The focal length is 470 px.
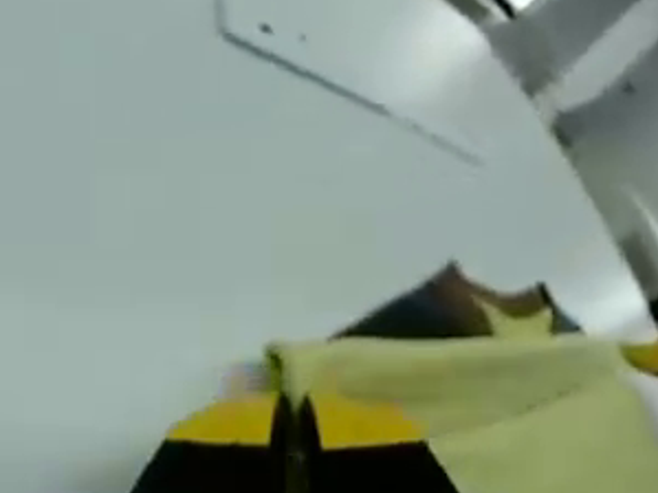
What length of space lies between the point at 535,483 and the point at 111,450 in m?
0.167

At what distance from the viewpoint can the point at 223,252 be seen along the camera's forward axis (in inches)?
6.16

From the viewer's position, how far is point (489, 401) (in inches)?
7.20

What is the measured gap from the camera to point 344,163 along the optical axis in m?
0.239

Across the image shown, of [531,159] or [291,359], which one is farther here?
[531,159]

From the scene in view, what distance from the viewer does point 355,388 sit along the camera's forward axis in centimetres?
14.0

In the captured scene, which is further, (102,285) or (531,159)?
(531,159)

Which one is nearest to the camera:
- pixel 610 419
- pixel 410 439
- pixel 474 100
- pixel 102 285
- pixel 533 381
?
pixel 410 439

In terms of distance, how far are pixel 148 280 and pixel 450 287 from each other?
0.470 ft

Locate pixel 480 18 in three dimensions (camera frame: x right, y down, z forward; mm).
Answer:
(877, -1244, 2299)

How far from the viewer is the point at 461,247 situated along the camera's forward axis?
0.908 ft

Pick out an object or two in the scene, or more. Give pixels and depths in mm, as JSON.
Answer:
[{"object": "yellow garment", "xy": [513, 419], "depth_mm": 192}]

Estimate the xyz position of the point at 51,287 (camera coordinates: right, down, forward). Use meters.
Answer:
(-0.073, 0.013, 0.109)

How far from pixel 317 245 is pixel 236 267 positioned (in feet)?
0.145

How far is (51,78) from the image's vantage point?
14.0cm

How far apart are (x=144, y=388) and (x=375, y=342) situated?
0.076m

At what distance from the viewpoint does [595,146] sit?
3987 mm

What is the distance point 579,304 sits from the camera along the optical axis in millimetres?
382
